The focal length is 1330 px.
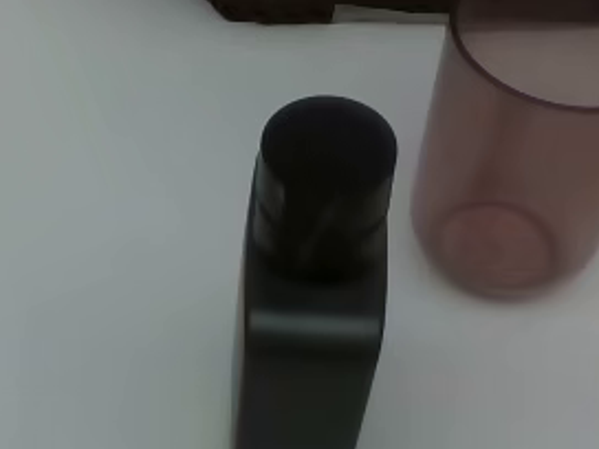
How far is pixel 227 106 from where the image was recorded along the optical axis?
0.489 metres

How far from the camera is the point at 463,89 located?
388 mm

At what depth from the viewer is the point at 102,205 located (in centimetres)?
45.3

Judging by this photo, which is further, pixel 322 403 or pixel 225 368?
pixel 225 368

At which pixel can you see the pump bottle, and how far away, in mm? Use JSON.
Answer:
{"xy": [309, 348], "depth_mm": 316}

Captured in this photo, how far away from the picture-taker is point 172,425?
1.313 feet

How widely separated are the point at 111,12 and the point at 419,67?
11.9 cm

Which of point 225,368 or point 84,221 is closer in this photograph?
point 225,368

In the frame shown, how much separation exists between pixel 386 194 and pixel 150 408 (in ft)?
0.428

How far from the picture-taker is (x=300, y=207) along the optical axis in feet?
0.986

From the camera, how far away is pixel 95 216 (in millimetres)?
450

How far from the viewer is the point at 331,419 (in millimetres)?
337

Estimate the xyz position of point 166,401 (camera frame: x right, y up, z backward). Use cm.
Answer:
(-4.1, -5.4, -40.5)

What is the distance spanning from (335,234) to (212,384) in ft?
0.398

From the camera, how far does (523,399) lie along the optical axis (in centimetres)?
41.9

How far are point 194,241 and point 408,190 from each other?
78mm

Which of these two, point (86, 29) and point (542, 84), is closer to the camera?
point (542, 84)

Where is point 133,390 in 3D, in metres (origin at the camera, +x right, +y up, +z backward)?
(-0.051, -0.051, -0.407)
